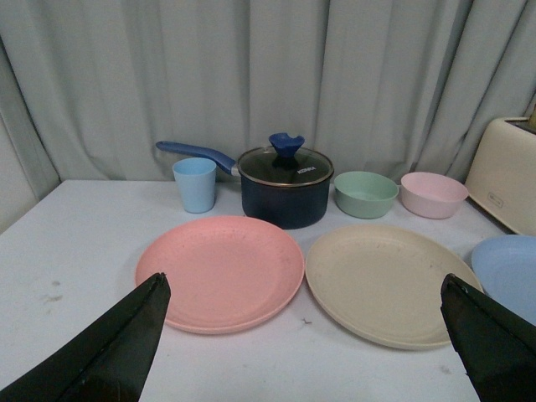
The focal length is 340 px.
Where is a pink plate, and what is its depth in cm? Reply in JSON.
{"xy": [233, 270], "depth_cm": 48.4}
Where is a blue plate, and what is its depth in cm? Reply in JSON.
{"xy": [503, 260], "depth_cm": 50.8}
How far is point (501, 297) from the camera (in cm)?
44.0
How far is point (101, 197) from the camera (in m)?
0.663
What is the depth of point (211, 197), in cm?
61.6
